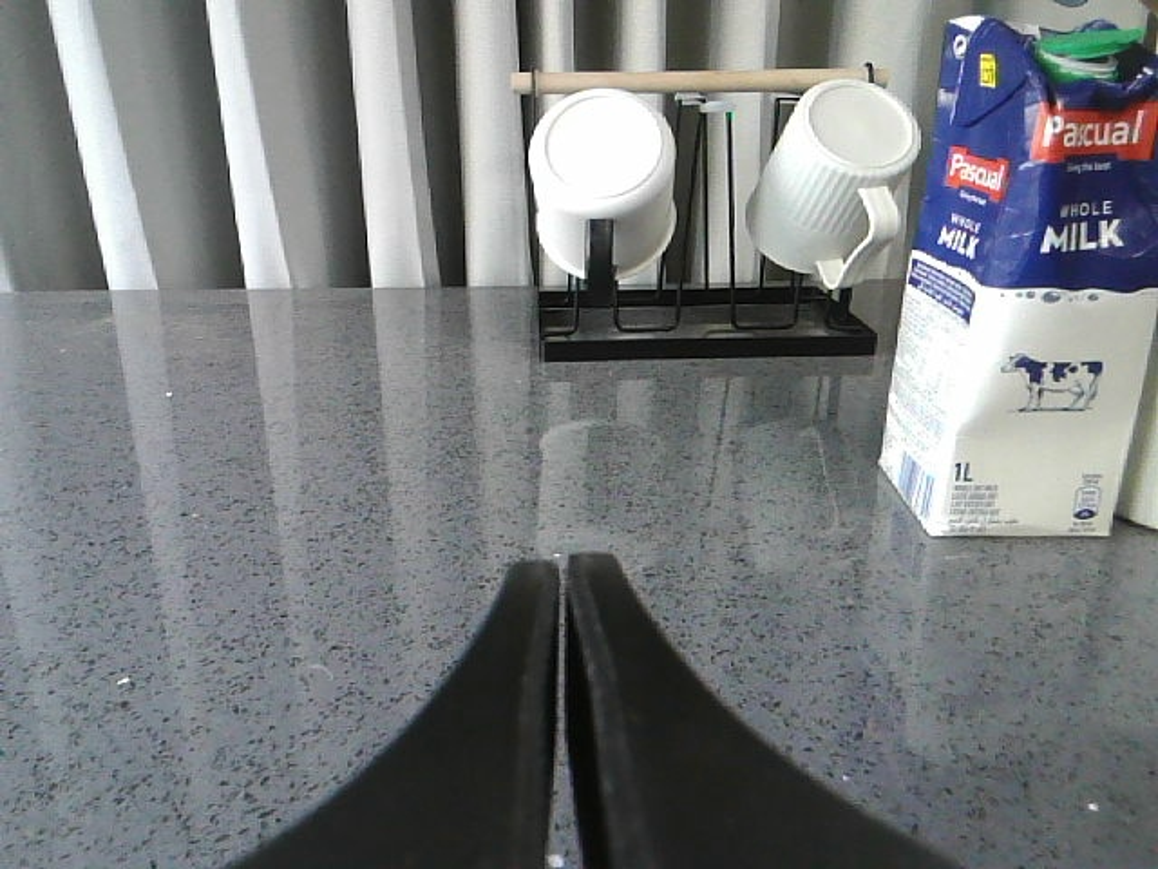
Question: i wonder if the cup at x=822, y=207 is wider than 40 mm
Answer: yes

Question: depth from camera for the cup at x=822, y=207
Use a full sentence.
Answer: The depth of the cup at x=822, y=207 is 0.53 m.

